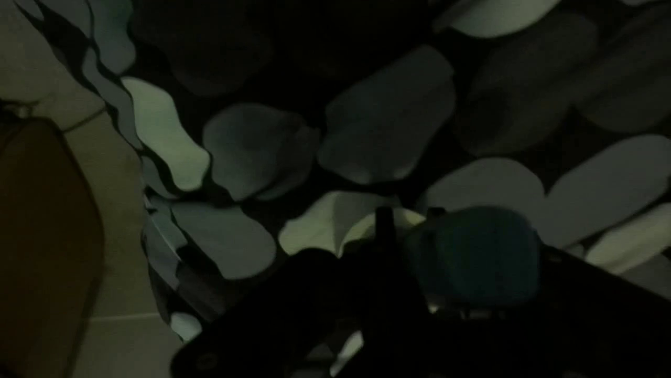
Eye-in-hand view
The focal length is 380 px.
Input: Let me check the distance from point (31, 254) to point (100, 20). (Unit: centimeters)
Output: 95.4 centimeters.
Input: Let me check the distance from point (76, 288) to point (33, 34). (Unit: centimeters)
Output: 68.4 centimeters.
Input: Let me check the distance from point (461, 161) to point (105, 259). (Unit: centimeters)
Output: 144.2 centimeters.
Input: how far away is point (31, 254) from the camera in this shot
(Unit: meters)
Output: 0.932 meters.
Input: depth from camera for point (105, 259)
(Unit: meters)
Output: 1.343 meters.
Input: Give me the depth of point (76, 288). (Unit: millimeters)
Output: 1102 millimeters.
